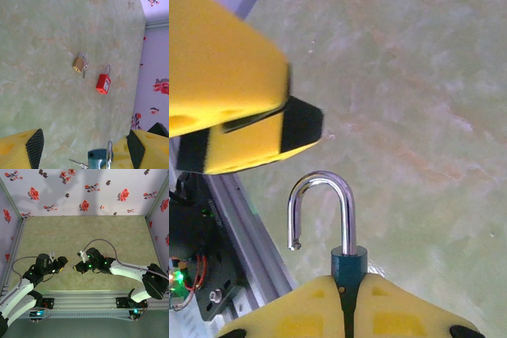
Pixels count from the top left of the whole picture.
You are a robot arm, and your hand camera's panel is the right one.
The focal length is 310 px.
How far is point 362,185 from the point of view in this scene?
0.854 ft

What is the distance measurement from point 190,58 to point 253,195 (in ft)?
0.958

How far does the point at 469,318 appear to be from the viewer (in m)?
0.185

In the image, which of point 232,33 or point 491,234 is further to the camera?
point 491,234

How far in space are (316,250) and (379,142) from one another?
0.108 m

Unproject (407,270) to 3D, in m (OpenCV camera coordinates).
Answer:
(0.049, 0.071, 0.216)

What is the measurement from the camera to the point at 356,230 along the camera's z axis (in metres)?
0.251

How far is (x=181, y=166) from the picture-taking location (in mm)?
149

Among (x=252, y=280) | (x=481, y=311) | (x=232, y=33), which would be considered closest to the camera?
(x=232, y=33)

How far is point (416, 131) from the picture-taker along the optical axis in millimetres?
243

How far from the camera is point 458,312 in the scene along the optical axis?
0.190 m

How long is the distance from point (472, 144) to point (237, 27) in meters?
0.183

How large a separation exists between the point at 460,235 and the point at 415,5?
0.677 ft

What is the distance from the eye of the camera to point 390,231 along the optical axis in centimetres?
23.3

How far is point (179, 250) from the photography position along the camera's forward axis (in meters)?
0.332

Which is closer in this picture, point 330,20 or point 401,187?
point 401,187

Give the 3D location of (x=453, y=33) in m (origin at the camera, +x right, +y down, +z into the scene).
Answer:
(0.092, -0.109, 0.247)
